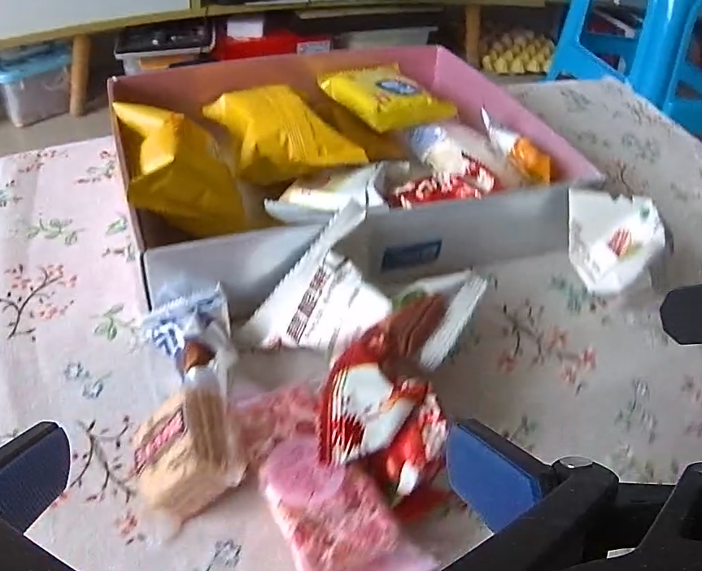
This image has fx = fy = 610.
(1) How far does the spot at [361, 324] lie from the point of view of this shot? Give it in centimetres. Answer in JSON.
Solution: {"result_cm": 23}
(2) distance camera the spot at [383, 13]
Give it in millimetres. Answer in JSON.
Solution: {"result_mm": 1149}
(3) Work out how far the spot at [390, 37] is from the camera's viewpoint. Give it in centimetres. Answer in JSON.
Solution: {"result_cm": 120}
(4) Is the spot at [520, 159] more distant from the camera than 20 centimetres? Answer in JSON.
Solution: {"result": true}
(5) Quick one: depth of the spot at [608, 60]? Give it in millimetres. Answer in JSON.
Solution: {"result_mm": 1378}
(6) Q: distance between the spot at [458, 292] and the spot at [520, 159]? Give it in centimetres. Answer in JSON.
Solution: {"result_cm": 14}
